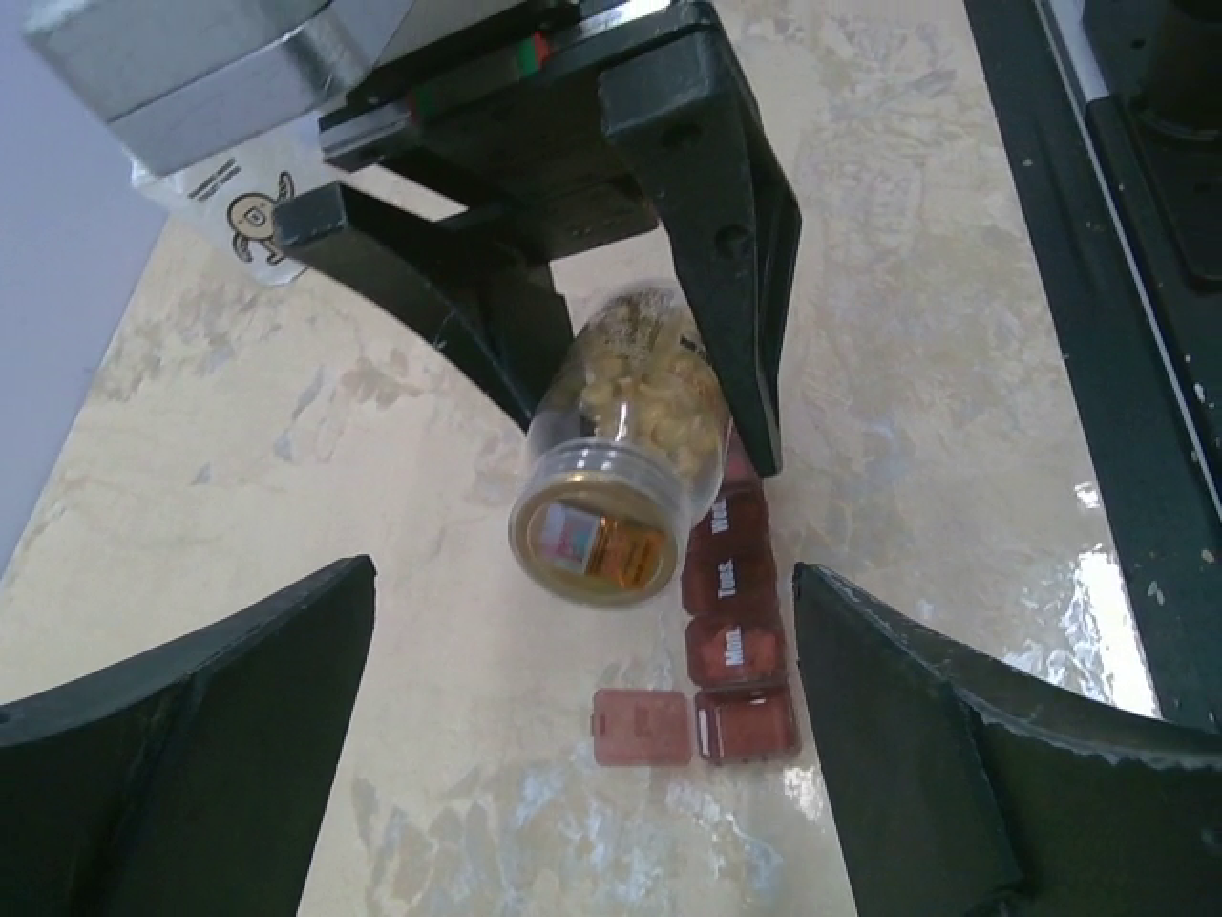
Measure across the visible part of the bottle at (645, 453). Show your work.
Real span ≈ 4.8 cm
Endpoints: (543, 403), (716, 489)
Apparent span = sqrt((716 - 543)^2 + (489 - 403)^2) = 193 px
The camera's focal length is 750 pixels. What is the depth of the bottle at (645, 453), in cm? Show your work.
Distance from the camera = focal length * real span / apparent span = 750 * 4.8 / 193 = 18.7 cm
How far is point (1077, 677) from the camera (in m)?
0.266
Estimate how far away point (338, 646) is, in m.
0.128
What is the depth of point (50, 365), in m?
0.601
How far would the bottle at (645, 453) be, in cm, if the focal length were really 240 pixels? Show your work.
Distance from the camera = focal length * real span / apparent span = 240 * 4.8 / 193 = 6.0 cm
